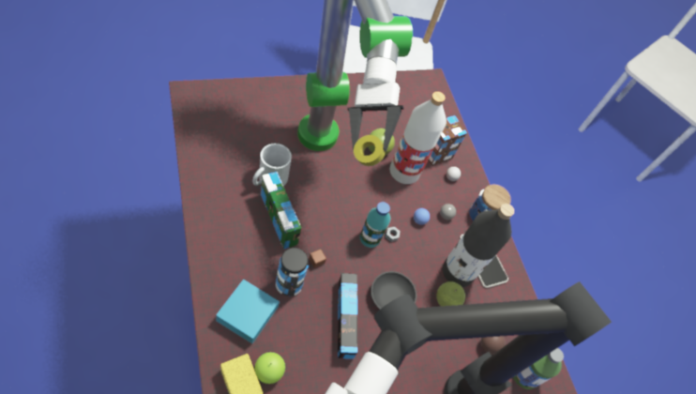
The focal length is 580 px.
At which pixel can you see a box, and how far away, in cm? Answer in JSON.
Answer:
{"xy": [247, 311], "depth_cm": 128.1}

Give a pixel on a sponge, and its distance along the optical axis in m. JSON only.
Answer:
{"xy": [241, 382], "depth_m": 1.196}

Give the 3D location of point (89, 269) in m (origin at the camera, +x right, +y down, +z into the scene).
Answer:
(-0.955, 0.269, 2.147)

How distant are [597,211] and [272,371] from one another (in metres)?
2.051

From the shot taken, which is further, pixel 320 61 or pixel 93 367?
pixel 93 367

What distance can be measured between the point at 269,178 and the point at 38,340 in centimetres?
116.5

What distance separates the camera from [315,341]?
4.298ft

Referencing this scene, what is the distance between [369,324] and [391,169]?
450mm

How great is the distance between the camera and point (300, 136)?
1.583m

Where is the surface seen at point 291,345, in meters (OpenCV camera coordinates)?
(-0.128, 0.334, 1.296)

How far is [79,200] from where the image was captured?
7.506ft

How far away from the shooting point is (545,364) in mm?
1240

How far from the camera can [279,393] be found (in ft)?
4.057

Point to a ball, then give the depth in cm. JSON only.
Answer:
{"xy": [492, 344], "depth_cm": 132.7}

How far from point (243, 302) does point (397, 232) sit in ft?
1.423

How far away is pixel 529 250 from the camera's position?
253.7cm

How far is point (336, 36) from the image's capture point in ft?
4.322

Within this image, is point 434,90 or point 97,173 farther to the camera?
point 97,173

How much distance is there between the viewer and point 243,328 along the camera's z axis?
125.9cm

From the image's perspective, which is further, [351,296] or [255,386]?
[351,296]
